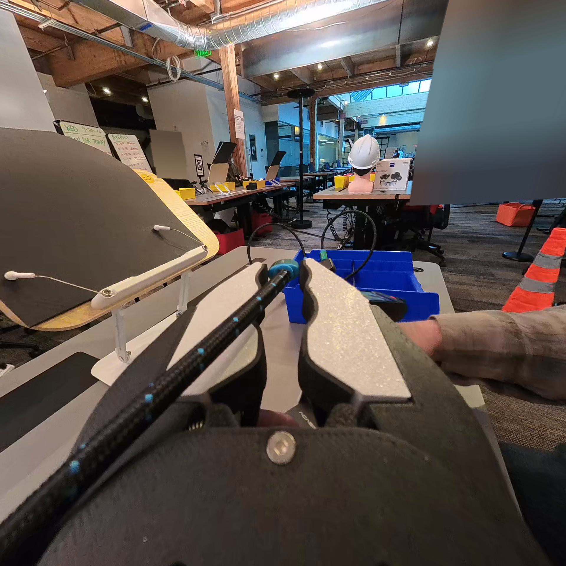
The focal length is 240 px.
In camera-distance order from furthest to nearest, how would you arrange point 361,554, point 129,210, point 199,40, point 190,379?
point 199,40, point 129,210, point 190,379, point 361,554

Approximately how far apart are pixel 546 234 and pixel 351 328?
465.5 cm

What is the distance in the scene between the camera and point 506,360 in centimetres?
27.8

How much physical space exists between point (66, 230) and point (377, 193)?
1828 mm

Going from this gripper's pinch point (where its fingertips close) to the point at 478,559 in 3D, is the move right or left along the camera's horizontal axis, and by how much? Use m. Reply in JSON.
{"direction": "right", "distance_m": 0.030}

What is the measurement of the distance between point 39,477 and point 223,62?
532.4 cm

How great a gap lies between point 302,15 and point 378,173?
2.791 m

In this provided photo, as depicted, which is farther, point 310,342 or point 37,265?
point 37,265

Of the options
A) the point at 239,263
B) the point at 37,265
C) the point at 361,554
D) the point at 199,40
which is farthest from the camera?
the point at 199,40

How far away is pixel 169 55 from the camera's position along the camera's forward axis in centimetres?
427.1

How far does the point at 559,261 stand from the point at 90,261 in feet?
5.362

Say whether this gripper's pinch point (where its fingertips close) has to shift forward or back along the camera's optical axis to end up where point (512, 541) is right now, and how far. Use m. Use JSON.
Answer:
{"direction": "back", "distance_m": 0.102}

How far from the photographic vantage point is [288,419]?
0.293 meters

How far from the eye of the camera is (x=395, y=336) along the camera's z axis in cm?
8.0

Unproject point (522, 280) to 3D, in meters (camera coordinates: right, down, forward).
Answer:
(1.156, -0.011, 1.144)

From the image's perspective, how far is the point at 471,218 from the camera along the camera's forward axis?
13.463ft

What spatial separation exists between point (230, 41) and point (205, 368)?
4965mm

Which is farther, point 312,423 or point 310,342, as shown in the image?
point 312,423

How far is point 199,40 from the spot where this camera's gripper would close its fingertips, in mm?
5071

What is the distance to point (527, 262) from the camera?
238.6cm

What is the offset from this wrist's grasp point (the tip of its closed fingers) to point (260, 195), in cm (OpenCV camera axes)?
(-33.9, -130.1, 342.0)

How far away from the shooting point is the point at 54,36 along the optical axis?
14.589 feet

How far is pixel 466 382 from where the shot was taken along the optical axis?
1.014ft

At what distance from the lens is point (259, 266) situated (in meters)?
0.118

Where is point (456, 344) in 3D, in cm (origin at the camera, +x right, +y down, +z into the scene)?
(21.1, 7.5, 28.8)

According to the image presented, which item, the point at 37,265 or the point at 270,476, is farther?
the point at 37,265

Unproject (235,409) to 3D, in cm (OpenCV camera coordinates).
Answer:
(-1.4, 3.9, 7.3)
